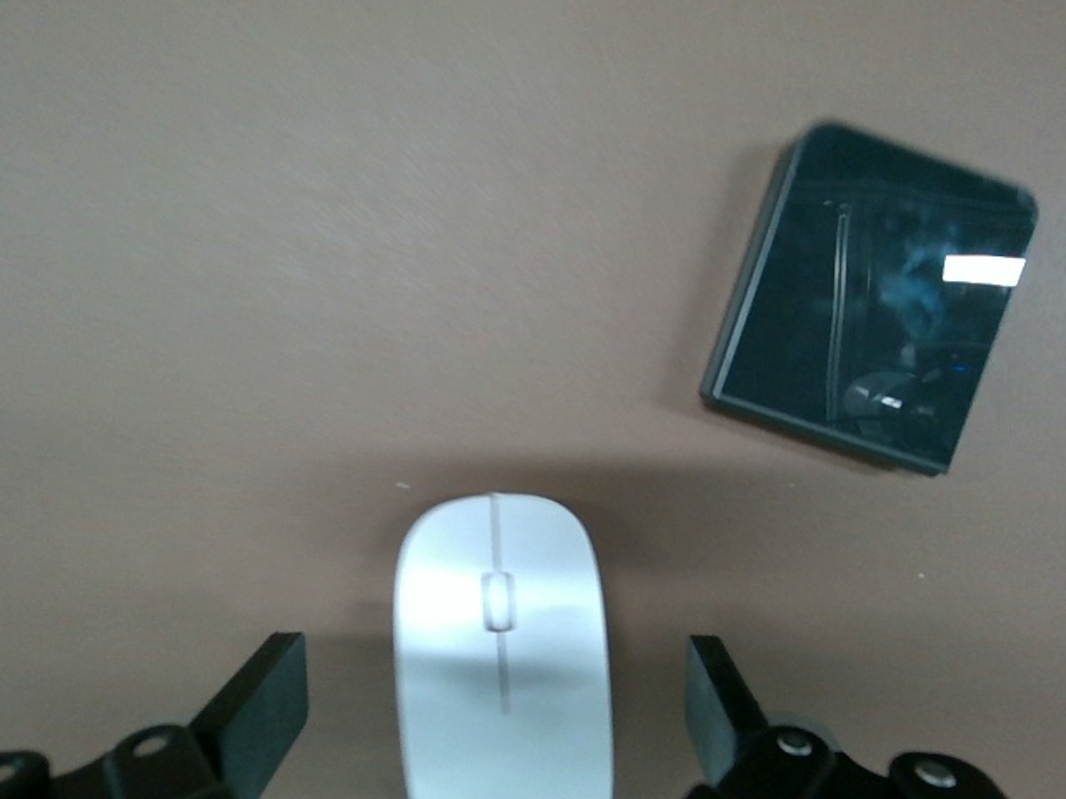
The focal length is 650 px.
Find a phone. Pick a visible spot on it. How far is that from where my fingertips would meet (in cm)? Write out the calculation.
Where the fingertips would meet: pixel (497, 650), depth ≈ 16.4 cm
Phone: pixel (871, 320), depth ≈ 17.0 cm
Ahead = object depth − fingertip depth = 17.0 − 16.4 = 0.6 cm
Right of the fingertips ≈ 9.9 cm
Down from the fingertips ≈ -8.5 cm
Distance = √(ahead² + right² + down²) = √(0.6² + 9.9² + (-8.5)²) = 13.1 cm
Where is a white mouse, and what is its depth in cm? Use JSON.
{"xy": [502, 650], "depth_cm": 16.2}
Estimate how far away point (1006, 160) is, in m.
0.187
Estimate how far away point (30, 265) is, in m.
0.181
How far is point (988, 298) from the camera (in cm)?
17.0
